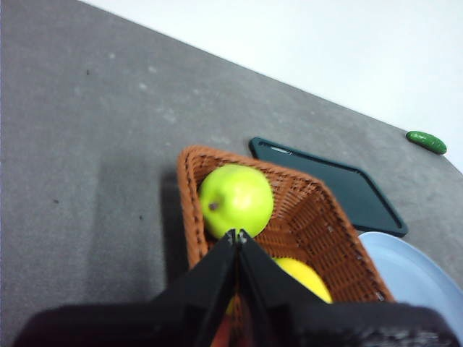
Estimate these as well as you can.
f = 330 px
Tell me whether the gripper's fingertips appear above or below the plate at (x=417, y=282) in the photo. above
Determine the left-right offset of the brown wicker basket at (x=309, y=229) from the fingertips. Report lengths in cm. right 8 cm
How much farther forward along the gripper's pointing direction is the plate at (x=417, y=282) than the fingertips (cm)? 26 cm
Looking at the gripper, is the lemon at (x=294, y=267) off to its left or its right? right
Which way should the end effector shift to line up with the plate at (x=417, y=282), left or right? right
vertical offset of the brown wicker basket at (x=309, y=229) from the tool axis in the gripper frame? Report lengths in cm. down 12 cm
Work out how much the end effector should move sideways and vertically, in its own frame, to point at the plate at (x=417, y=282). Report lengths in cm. right 25 cm, down 23 cm
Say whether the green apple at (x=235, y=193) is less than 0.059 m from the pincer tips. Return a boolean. false
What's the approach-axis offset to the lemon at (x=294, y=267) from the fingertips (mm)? 109 mm
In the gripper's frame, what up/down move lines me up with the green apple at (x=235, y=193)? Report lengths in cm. down 4 cm
